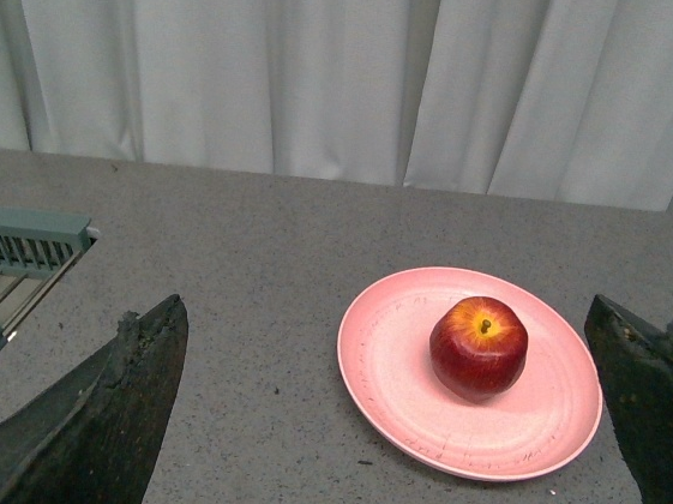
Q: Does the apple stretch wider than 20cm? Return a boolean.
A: False
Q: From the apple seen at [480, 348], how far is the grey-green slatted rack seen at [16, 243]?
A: 59.1cm.
